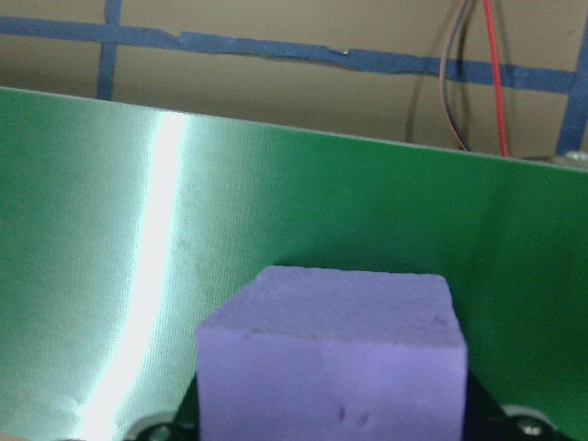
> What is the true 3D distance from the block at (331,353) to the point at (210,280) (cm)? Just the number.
7.5
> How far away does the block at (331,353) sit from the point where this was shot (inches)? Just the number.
3.8
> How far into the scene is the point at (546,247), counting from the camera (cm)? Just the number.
13.3
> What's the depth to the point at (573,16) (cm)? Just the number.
18.4
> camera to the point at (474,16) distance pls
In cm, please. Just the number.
19.3
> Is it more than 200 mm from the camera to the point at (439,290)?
no
